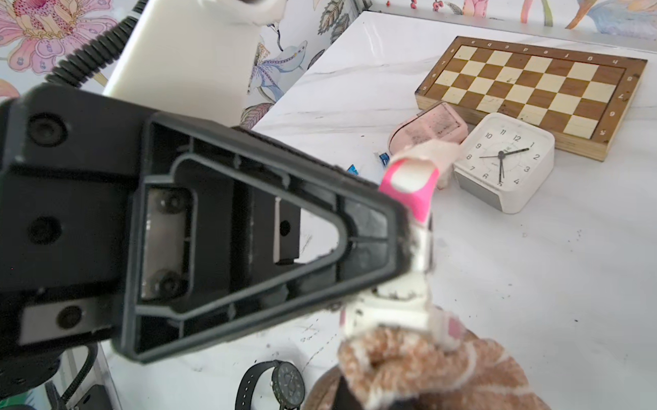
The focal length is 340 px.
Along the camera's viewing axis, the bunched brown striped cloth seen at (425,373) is 3 in out.
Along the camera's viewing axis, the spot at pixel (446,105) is 16 in out.
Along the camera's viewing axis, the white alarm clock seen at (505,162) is 14 in out.
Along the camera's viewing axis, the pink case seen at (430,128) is 15 in out.
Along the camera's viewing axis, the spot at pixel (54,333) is 4 in out.
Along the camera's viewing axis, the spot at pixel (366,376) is 3 in out.
